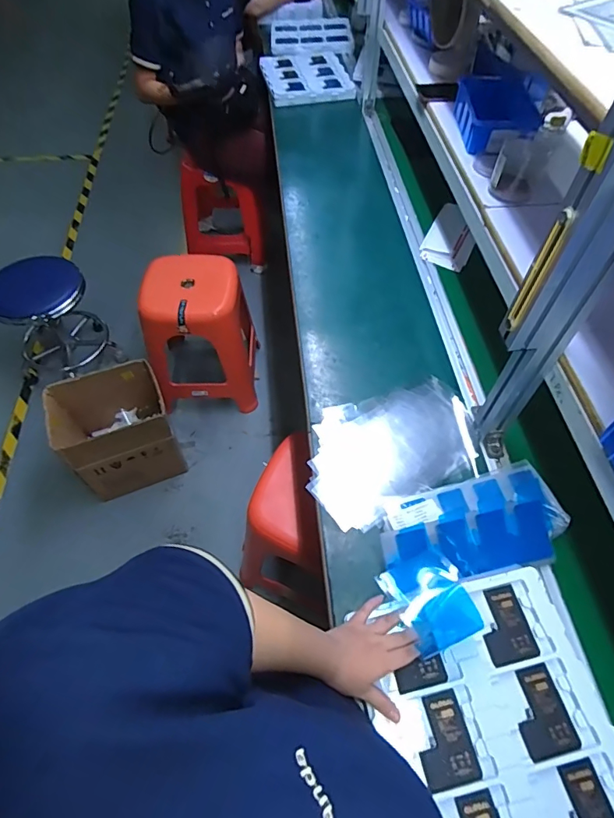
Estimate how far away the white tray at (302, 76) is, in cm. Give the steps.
Edge pixels: (265, 82), (350, 76)
Physical size ≈ 28.9 cm
Size in the image = √((350 - 265)² + (82 - 76)²) = 85 px
Focal length ≈ 450 px
Distance = focal length × physical size / size in the image = 450 × 28.9 / 85 = 153.0 cm
